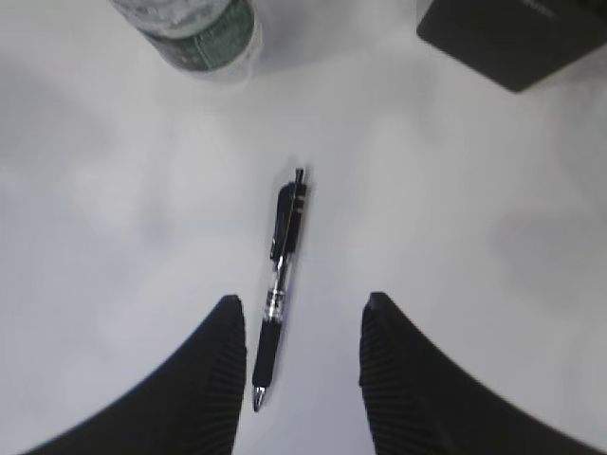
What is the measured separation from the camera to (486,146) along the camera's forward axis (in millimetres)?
282

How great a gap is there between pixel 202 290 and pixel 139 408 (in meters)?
0.216

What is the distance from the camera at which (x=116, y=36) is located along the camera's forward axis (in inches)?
11.47

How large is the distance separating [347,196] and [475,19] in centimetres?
11.6

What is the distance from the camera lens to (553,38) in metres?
0.212

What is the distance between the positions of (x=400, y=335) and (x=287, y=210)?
184 mm

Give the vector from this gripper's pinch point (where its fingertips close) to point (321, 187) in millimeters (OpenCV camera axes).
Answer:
(11, -39, 163)

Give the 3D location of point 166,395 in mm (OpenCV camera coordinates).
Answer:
(-22, 30, 74)

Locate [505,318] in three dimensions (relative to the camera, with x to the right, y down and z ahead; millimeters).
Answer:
(119, 65, 278)

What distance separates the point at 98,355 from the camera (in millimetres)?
283

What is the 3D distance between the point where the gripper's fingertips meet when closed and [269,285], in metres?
0.160

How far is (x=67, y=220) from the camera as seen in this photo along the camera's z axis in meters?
0.287

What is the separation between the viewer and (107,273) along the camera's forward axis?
285 mm

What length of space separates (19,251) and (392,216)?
0.751ft

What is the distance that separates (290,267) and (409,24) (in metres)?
0.166

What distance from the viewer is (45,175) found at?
28.9cm

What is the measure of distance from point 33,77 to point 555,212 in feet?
1.080

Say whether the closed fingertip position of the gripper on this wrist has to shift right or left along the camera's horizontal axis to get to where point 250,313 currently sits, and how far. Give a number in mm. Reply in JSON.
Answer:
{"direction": "left", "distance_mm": 32}

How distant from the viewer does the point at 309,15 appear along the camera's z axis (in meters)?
0.290

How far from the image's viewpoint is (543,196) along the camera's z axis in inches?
11.03

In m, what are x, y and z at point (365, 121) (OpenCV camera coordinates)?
(0.037, -0.054, 0.285)

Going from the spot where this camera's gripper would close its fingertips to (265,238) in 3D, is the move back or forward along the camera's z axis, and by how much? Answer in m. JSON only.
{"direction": "forward", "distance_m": 0.162}
